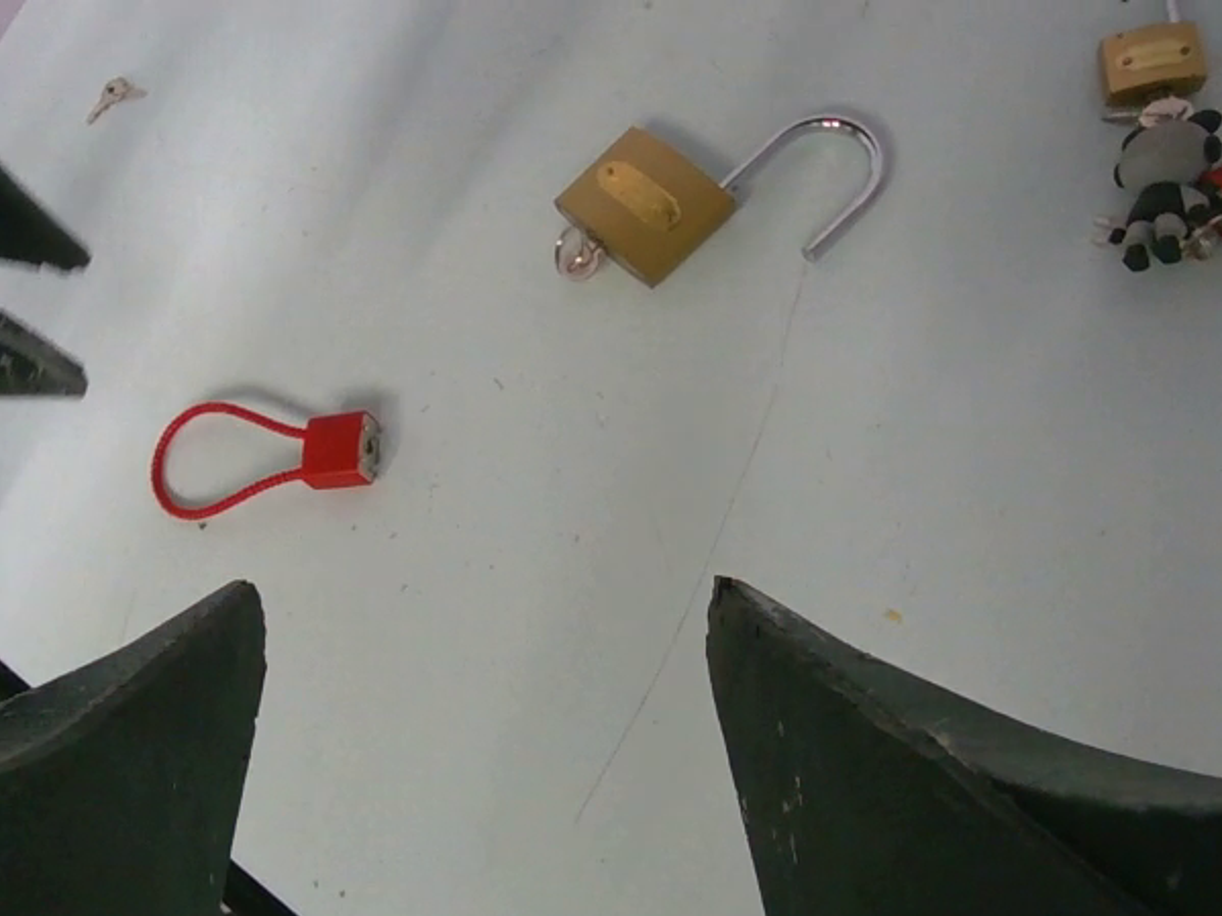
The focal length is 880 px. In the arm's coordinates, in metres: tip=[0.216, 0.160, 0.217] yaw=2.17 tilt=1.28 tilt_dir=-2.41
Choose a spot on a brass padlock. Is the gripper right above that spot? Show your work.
Brass padlock: pixel (645, 205)
Where the gripper would land: (704, 724)
Offset right in the picture ≈ -0.002 m
Offset up in the picture ≈ 0.218 m
Picture right, in the arm's axes = (cos(yaw), sin(yaw)) = (cos(2.17), sin(2.17)) = (-0.564, 0.826)
Picture up, in the arm's axes = (-sin(yaw), cos(yaw)) = (-0.826, -0.564)
Move = offset right × picture right + offset up × picture up = -0.002 × (-0.564, 0.826) + 0.218 × (-0.826, -0.564) = (-0.179, -0.125) m
Target = tip + move = (0.216, 0.160) + (-0.179, -0.125) = (0.037, 0.035) m
Distance to move = √((-0.179)² + (-0.125)²) = 0.218 m
Lined up (within 0.02 m)? 0.218 ≥ 0.02, so no
